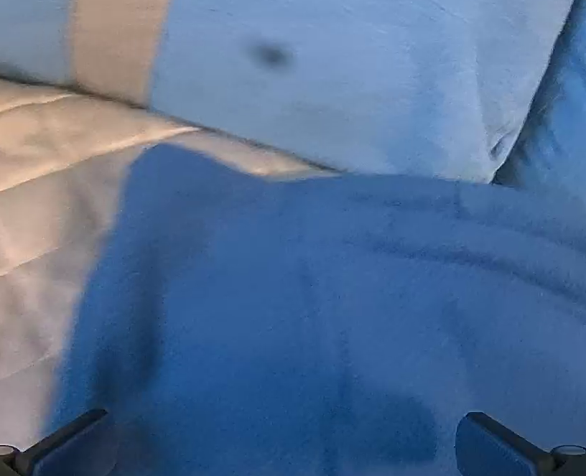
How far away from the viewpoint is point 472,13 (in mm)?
205

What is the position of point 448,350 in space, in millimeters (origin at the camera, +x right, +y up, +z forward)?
(55, -39, 179)

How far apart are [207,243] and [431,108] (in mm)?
121

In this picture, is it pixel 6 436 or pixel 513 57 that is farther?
pixel 513 57

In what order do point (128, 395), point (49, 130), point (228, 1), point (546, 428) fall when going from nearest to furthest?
1. point (128, 395)
2. point (546, 428)
3. point (228, 1)
4. point (49, 130)

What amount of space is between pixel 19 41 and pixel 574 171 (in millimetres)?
290

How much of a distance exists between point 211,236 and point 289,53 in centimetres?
9.2

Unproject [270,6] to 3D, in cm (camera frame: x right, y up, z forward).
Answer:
(-0.9, 9.7, 20.6)

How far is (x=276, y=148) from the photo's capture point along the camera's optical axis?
26.1 cm

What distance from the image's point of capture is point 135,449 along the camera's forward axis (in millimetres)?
139

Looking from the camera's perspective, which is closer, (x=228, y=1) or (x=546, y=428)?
(x=546, y=428)

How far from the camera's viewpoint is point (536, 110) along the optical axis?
0.825 ft

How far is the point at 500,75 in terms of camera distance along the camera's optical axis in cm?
23.0

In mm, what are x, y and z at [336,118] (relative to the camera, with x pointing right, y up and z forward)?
(20, 55, 241)

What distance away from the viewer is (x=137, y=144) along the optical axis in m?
0.259

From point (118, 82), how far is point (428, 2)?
0.149 metres

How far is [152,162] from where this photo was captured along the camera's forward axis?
0.647 feet

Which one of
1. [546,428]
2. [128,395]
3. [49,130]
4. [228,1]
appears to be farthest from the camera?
[49,130]

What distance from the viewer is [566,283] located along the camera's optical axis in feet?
0.710

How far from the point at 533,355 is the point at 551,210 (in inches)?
3.11

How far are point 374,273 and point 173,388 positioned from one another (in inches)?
3.18

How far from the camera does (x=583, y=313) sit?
215 millimetres

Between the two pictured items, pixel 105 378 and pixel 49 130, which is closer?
pixel 105 378
